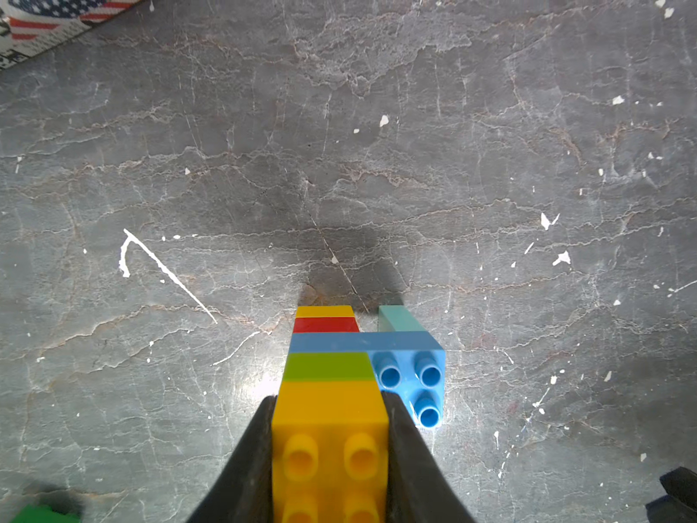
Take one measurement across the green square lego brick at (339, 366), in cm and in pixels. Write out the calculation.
Physical size ≈ 3.0 cm
Opposite edges: (285, 367), (371, 366)
Apparent size = √((371 - 285)² + (367 - 366)²) = 86 px
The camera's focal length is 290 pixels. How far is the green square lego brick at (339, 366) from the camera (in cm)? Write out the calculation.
Depth = focal length × physical size / apparent size = 290 × 3.0 / 86 = 10.1 cm
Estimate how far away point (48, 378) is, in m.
0.167
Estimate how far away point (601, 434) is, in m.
0.190
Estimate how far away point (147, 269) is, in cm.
16.3
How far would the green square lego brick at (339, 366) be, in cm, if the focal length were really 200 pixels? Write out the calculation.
Depth = focal length × physical size / apparent size = 200 × 3.0 / 86 = 7.0 cm
